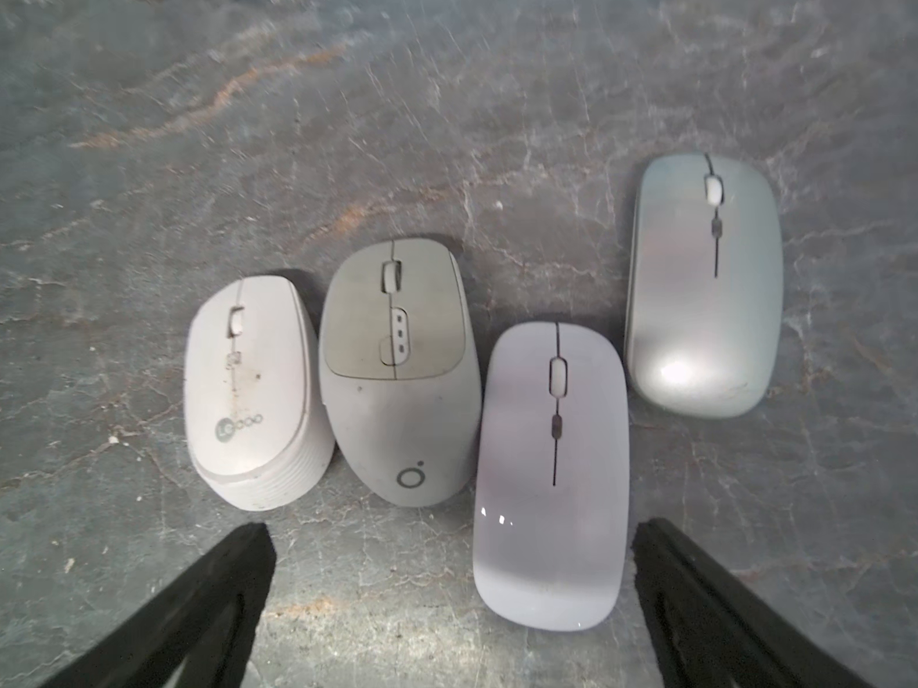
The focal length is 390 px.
### Suppose a fan blew on the white Lecoo mouse at <258, 424> from the side that faces the centre of the picture. Which way would it get pushed, left or right?
A. right
B. left
B

### Starting at the middle of the photo, does the path to the grey mouse at <706, 247> head towards or away from the left border?
A. towards
B. away from
B

### Would shifting the gripper to the left, as the camera sees it, shrink its sideways misalignment with the white Lecoo mouse at <258, 424>?
A. yes
B. no
A

### Of two statements, 'the grey mouse at <706, 247> is left of the centre' and 'the grey mouse at <706, 247> is right of the centre', which is false, the first or the second?
A. the second
B. the first
B

